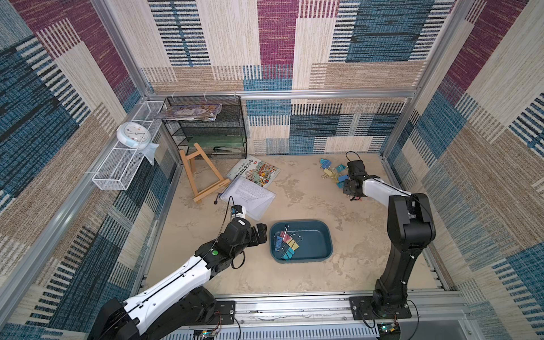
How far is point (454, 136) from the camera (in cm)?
78.3
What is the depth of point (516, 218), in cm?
58.9
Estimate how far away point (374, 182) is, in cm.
70.0
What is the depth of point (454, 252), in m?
0.80
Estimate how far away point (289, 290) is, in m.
0.80
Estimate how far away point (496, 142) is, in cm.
63.4
